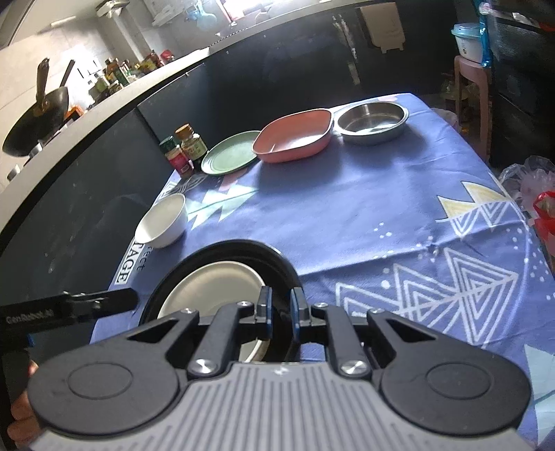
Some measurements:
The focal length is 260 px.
Which is farther out, the spot at pixel <413, 61> or the spot at pixel <448, 159>? spot at pixel <413, 61>
Which is farther out, the spot at pixel <171, 306> or the spot at pixel <206, 93>? spot at pixel <206, 93>
Which is farther out, the spot at pixel <479, 235> or the spot at pixel <339, 74>? spot at pixel <339, 74>
What is the distance between the camera and the spot at pixel <335, 212>? Give it in inches. Just the number. 11.5
Judging from the image, how far is the spot at pixel <479, 235> from the spot at pixel <206, 93>? Give it in inches. Just the number. 47.8
From the spot at pixel <448, 159>, how far is the spot at pixel <339, 74>? Give it in inches. Just the number. 49.2
What distance is there between the spot at pixel <413, 61> and the spot at pixel <335, 212>? Give it in inches. Just the number. 52.4
